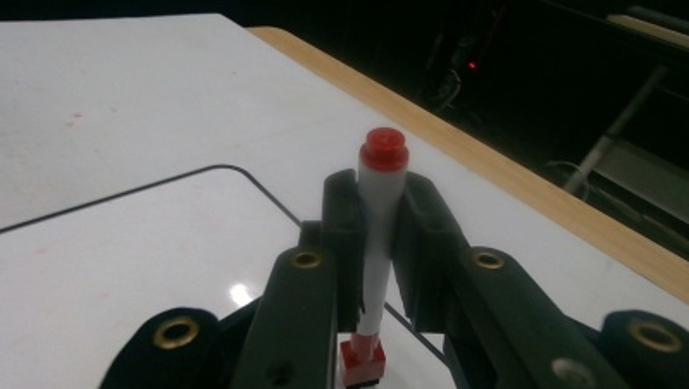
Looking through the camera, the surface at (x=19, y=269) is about 16.5 cm away.
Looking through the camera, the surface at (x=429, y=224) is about 7.7 cm away.
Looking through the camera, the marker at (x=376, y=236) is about 9.5 cm away.
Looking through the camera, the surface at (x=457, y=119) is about 178.7 cm away.
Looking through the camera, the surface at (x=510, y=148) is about 166.2 cm away.
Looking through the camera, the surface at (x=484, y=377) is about 6.3 cm away.
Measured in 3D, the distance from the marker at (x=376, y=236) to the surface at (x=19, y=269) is 17.0 cm.
